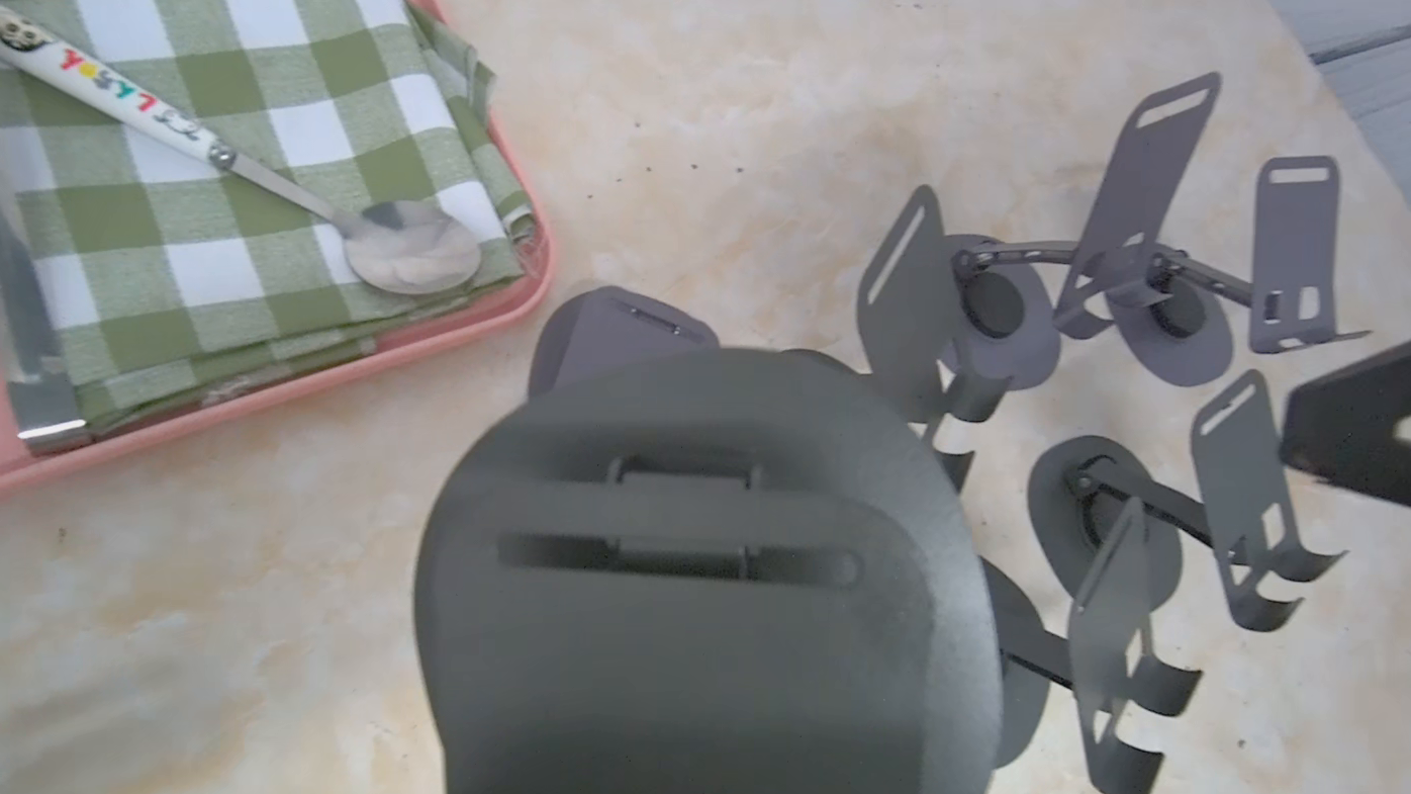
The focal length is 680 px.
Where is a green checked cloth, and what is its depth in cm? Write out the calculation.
Position in the image: (203, 290)
Endpoints: (25, 223), (489, 86)
Apparent size = √((489 − 25)² + (223 − 86)²) = 484 px
Actual size ≈ 16.9 cm
Depth = focal length × actual size / apparent size = 680 × 16.9 / 484 = 23.7 cm
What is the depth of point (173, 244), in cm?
23.2
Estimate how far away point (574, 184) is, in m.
0.303
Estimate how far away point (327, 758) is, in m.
0.213
